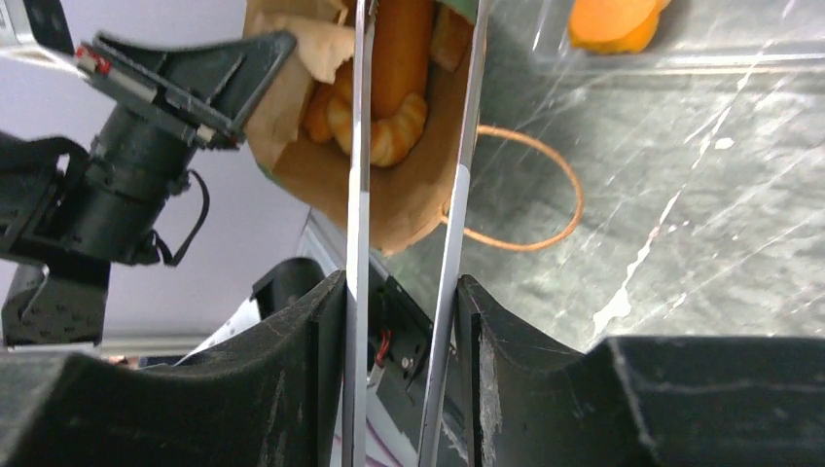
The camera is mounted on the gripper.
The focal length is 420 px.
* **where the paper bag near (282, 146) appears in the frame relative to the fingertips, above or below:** above
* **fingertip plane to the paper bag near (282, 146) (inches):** 7.3
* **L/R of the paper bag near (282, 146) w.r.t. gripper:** left
